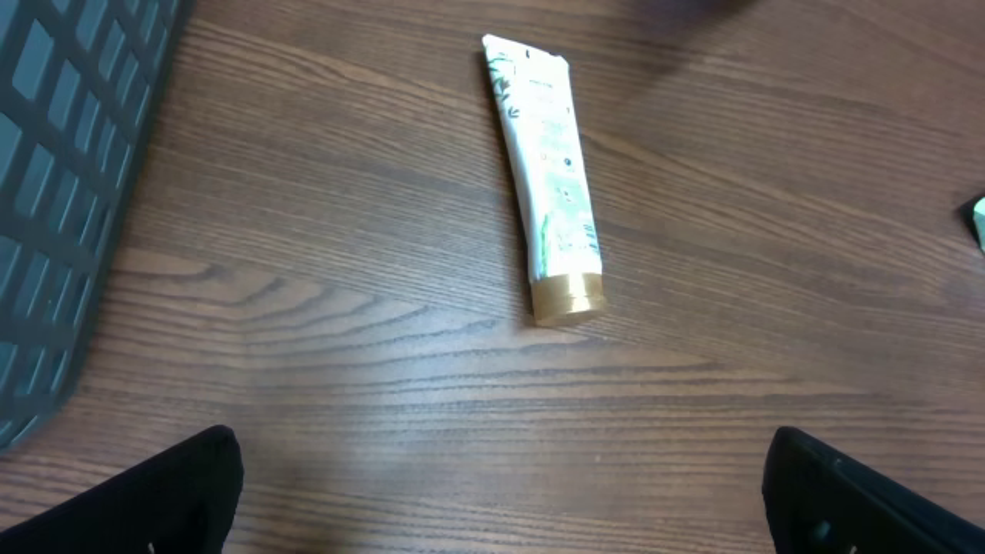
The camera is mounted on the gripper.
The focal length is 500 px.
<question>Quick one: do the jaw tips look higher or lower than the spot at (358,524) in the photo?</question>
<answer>Higher.</answer>
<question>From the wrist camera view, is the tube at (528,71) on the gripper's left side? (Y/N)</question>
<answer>N</answer>
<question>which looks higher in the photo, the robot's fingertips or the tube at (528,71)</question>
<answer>The tube at (528,71).</answer>
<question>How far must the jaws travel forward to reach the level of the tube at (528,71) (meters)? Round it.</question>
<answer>About 0.32 m.</answer>
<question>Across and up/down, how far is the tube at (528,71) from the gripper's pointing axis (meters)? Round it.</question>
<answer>Right: 0.02 m, then up: 0.05 m.</answer>
